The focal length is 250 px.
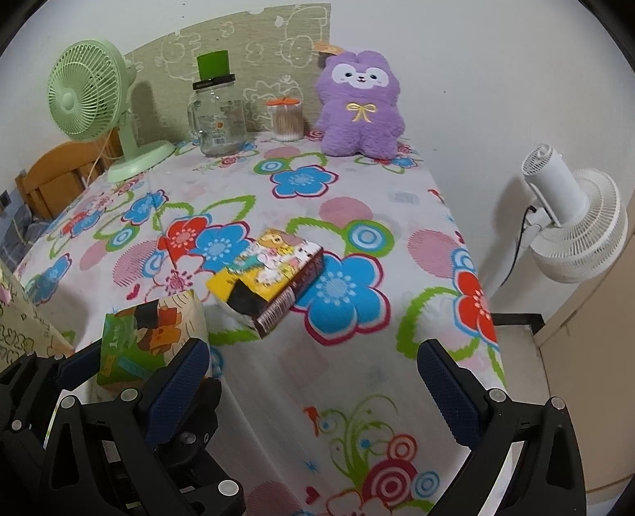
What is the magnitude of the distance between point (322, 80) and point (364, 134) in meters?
0.126

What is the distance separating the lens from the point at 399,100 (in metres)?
0.408

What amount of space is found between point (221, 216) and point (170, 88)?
0.442 meters

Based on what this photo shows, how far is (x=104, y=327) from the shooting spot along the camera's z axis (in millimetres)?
112

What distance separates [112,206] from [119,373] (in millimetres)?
336

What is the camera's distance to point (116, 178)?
1.223ft

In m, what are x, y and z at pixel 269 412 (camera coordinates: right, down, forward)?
(-0.026, 0.085, 0.119)

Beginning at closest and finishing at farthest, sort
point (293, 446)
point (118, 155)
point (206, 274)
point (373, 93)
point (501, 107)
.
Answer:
point (293, 446)
point (206, 274)
point (373, 93)
point (501, 107)
point (118, 155)

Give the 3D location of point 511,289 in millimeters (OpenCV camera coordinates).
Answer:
(745, 111, 751)

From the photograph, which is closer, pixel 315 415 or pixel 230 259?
pixel 315 415

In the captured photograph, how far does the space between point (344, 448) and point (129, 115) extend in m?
0.614

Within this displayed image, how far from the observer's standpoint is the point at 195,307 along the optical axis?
0.129 metres

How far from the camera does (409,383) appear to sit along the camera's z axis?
130mm

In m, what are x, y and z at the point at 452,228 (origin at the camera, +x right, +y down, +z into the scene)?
(0.142, -0.032, 0.238)

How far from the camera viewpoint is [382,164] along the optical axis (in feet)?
1.126

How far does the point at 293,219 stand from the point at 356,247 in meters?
0.069

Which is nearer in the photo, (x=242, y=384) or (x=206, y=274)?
(x=242, y=384)

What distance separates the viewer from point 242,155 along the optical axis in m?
0.380

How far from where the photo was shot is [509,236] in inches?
22.75

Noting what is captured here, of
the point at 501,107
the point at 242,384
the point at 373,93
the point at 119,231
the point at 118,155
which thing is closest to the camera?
the point at 242,384

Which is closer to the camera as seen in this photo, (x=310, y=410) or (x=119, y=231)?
(x=310, y=410)

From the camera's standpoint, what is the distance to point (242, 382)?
0.132 m

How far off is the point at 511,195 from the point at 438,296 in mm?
552
